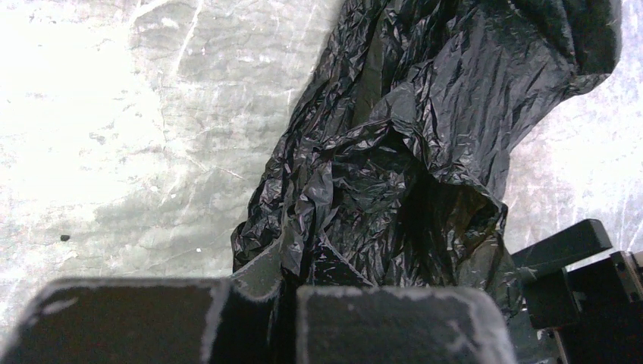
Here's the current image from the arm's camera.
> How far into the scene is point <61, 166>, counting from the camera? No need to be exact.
I'd say 17cm.
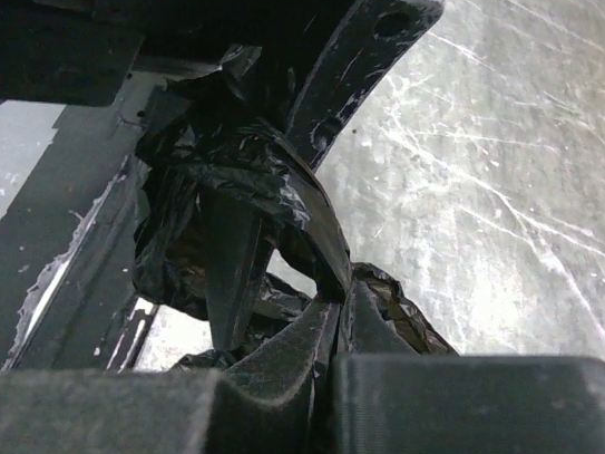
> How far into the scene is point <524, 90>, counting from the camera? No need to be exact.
I'd say 42cm.
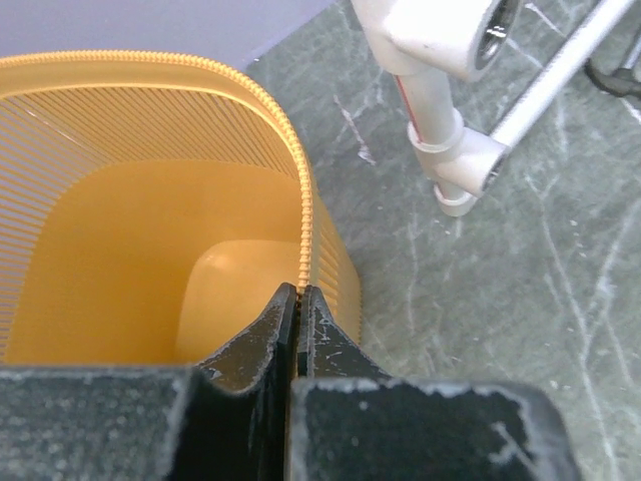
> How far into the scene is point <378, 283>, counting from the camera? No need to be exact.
I'd say 44cm.
